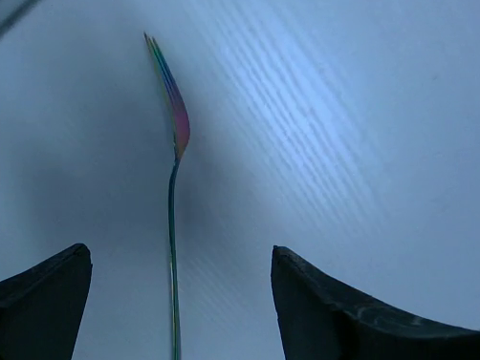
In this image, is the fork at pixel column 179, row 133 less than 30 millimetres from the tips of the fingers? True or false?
false
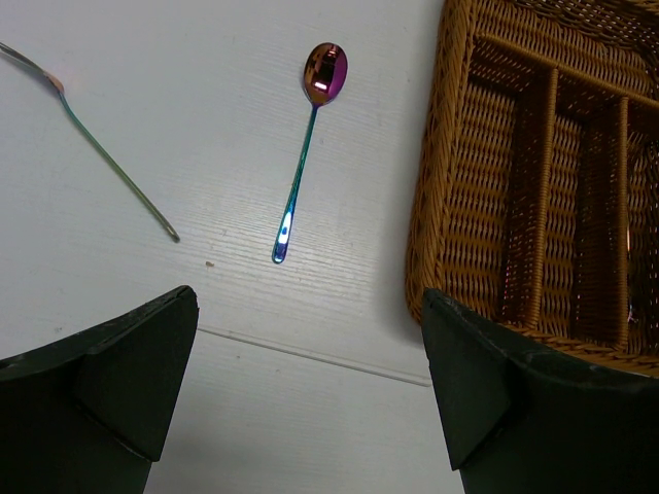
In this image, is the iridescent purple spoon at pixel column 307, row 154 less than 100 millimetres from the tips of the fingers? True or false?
false
